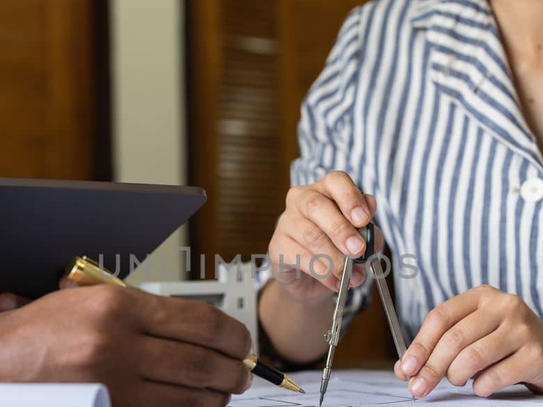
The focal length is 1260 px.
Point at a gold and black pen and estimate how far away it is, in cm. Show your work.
Position in the image: (100, 275)
Endpoints: (72, 264), (305, 393)
Apparent span = √((305 − 72)² + (393 − 264)²) = 266 px
Physical span ≈ 13.2 cm
Depth = focal length × physical span ÷ apparent span = 1260 × 13.2 ÷ 266 = 62.5 cm
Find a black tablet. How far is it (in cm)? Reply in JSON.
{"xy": [15, 240], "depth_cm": 65.1}
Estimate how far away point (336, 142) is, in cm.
96.2
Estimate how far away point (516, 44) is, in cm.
92.3
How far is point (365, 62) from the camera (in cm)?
96.3
